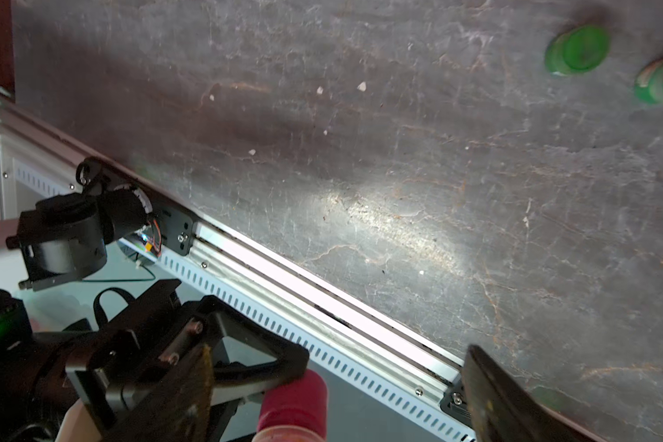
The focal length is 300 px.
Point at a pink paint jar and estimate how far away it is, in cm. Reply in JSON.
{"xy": [289, 440], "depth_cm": 12.4}
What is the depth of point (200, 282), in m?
0.470
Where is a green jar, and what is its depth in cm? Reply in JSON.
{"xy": [578, 50], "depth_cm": 23.5}
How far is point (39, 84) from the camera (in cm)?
44.7
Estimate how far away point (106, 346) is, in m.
0.144
